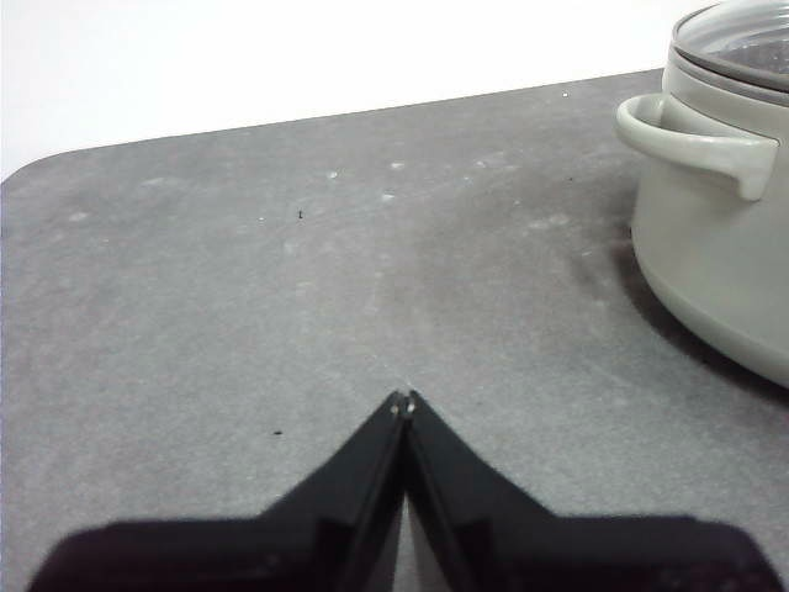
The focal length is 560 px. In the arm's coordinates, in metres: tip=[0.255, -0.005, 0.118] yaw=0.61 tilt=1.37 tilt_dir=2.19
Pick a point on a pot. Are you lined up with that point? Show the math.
Pot: at (710, 218)
Where the gripper would land if it went straight down: below the image
Gap right in the image ≈ 0.132 m
Gap up in the image ≈ 0.124 m
Image right, in the arm's axes = (cos(yaw), sin(yaw)) = (cos(0.61), sin(0.61)) = (0.820, 0.573)
Image up, in the arm's axes = (-sin(yaw), cos(yaw)) = (-0.573, 0.820)
Move = gap right × image right + gap up × image up = 0.132 × (0.820, 0.573) + 0.124 × (-0.573, 0.820) = (0.037, 0.177) m
New position = tip + move = (0.255, -0.005) + (0.037, 0.177) = (0.292, 0.172) m
Distance to move = √(0.037² + 0.177²) = 0.181 m
Lined up (within 0.02 m)? 0.181 ≥ 0.02, so no
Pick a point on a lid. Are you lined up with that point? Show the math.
Lid: at (737, 40)
Where the gripper would land if it went straight down: below the image
Gap right in the image ≈ 0.191 m
Gap up in the image ≈ 0.240 m
Image right, in the arm's axes = (cos(yaw), sin(yaw)) = (cos(0.61), sin(0.61)) = (0.820, 0.573)
Image up, in the arm's axes = (-sin(yaw), cos(yaw)) = (-0.573, 0.820)
Move = gap right × image right + gap up × image up = 0.191 × (0.820, 0.573) + 0.240 × (-0.573, 0.820) = (0.019, 0.306) m
New position = tip + move = (0.255, -0.005) + (0.019, 0.306) = (0.274, 0.301) m
Distance to move = √(0.019² + 0.306²) = 0.307 m
Lined up (within 0.02 m)? 0.307 ≥ 0.02, so no
